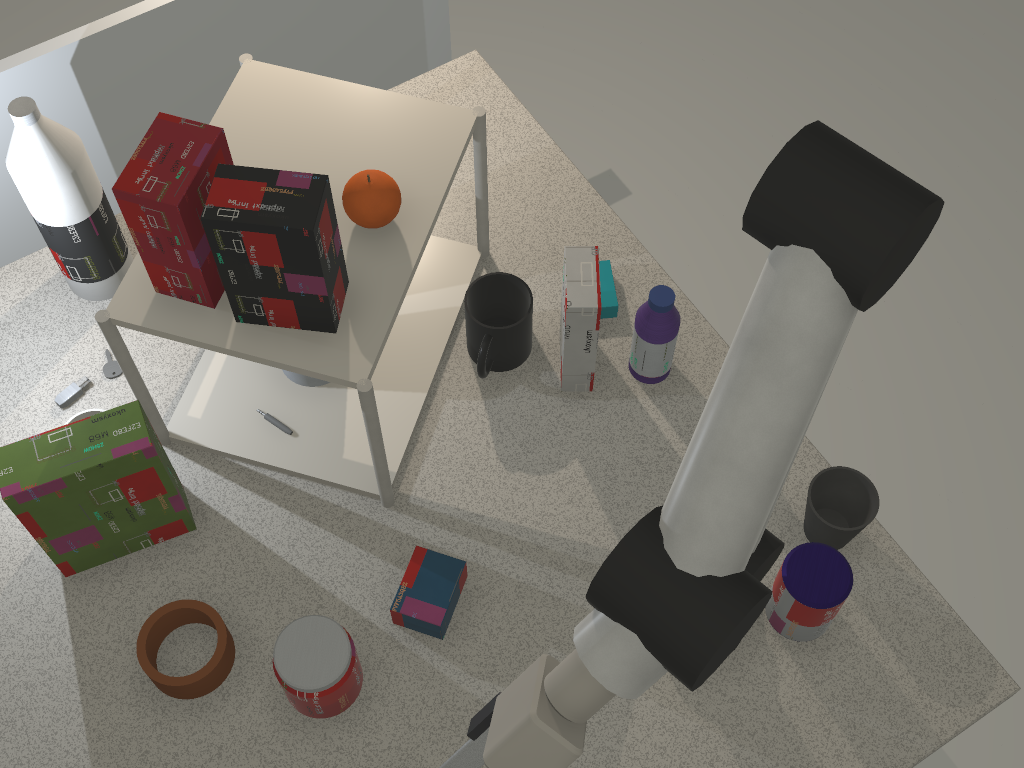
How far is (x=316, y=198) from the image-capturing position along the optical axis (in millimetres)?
1147

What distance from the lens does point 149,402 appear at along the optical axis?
1433 millimetres

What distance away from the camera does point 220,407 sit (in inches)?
60.21

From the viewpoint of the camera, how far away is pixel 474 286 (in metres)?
1.523

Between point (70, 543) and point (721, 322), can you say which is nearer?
point (70, 543)

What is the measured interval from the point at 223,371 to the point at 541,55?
137.2 centimetres

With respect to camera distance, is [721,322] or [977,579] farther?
[721,322]

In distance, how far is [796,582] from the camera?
4.302 ft

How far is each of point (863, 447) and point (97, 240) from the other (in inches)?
52.27

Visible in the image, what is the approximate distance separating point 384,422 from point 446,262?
0.805ft

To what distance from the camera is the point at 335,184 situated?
4.510 ft

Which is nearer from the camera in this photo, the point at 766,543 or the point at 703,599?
the point at 703,599

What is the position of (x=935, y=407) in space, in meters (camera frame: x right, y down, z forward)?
(0.749, 0.042, 2.240)

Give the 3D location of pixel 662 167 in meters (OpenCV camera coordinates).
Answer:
(0.299, -0.430, 2.518)

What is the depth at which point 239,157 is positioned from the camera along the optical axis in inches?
54.89

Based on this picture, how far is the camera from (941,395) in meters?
2.252

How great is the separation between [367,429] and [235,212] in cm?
28.4
